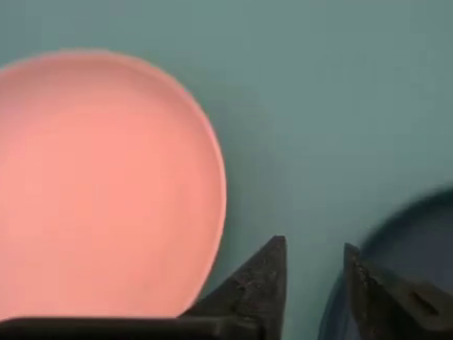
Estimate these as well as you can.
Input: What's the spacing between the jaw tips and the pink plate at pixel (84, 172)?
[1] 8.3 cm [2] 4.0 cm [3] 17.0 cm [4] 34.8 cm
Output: 3
